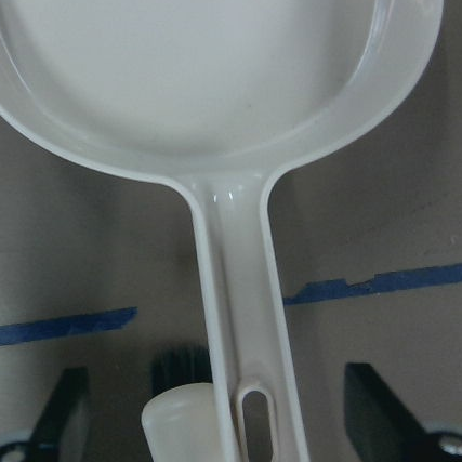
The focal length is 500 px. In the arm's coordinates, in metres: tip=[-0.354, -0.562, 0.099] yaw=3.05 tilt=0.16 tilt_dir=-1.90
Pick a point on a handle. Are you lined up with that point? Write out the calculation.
Handle: at (241, 293)
Spot straight below the gripper: (206, 358)
Error right in the image: about 0.015 m
Error up in the image: about 0.023 m
Image right, in the arm's axes = (cos(yaw), sin(yaw)) = (cos(3.05), sin(3.05)) = (-0.996, 0.091)
Image up, in the arm's axes = (-sin(yaw), cos(yaw)) = (-0.091, -0.996)
Move = error right * image right + error up * image up = 0.015 * (-0.996, 0.091) + 0.023 * (-0.091, -0.996) = (-0.017, -0.022) m
New position = tip + move = (-0.354, -0.562) + (-0.017, -0.022) = (-0.371, -0.584) m
Length of the move = sqrt((-0.017)^2 + (-0.022)^2) = 0.028 m
Lined up (within 0.02 m)? 0.028 >= 0.02, so no
